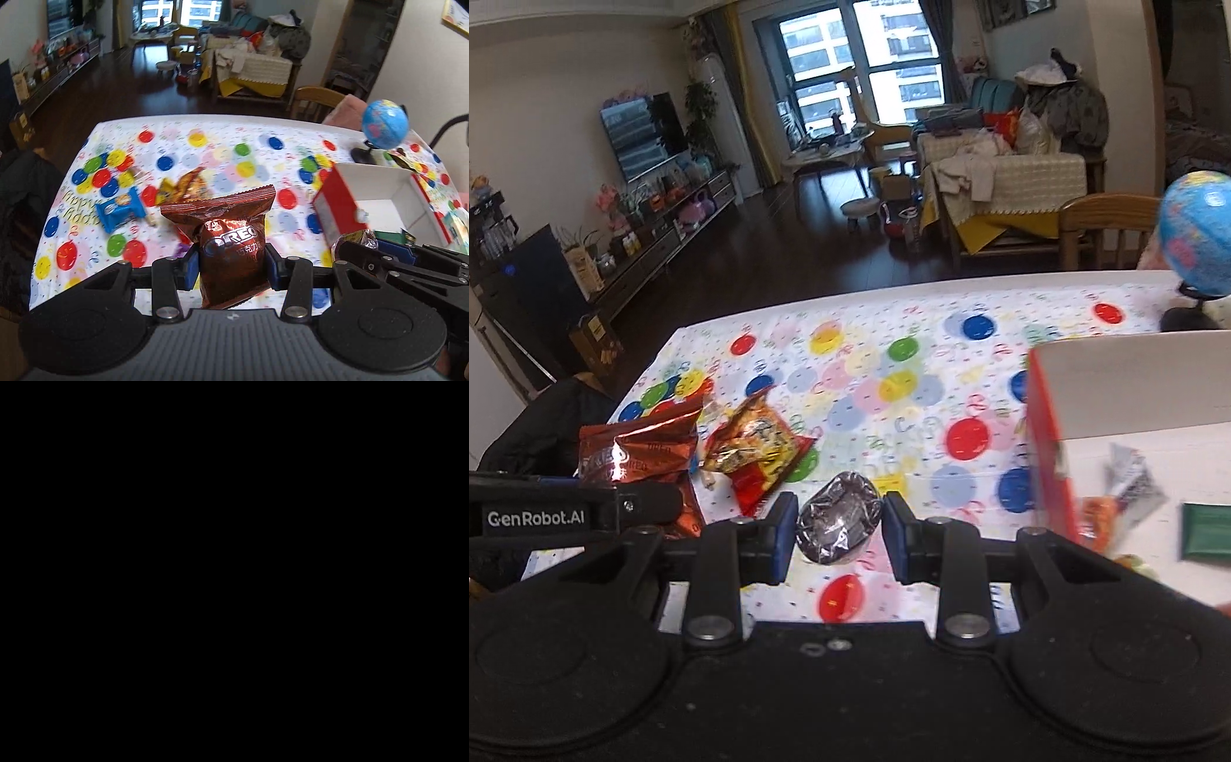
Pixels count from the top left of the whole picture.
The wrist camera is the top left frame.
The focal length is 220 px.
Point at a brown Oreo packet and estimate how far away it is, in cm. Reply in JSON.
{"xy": [229, 243], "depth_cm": 12.9}
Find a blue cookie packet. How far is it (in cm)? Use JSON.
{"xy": [122, 209], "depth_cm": 32.0}
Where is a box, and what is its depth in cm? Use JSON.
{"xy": [331, 205], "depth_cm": 36.7}
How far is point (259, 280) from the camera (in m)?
0.13
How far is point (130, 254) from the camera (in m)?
0.31
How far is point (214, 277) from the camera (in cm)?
12.9
